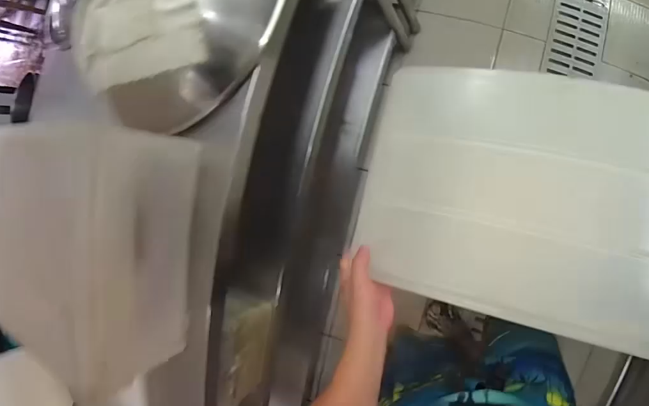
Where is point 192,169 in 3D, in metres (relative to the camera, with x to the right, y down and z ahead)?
(-0.183, -0.050, 0.525)

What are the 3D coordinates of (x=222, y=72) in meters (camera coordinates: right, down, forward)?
(-0.146, -0.183, 0.518)

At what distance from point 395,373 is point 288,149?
1.594ft

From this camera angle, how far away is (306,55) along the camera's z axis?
31.65 inches

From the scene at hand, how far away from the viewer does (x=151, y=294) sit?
1.541ft

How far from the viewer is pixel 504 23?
1150 mm

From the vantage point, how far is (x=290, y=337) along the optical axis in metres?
1.115

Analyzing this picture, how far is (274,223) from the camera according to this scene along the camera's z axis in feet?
2.724

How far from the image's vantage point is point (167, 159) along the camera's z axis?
0.457 m

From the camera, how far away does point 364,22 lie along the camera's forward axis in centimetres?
106.9

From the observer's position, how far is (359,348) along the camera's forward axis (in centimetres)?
46.0

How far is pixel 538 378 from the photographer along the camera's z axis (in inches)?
18.65

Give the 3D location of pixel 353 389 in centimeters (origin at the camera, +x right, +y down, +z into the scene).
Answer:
(2.9, 21.7, 42.4)
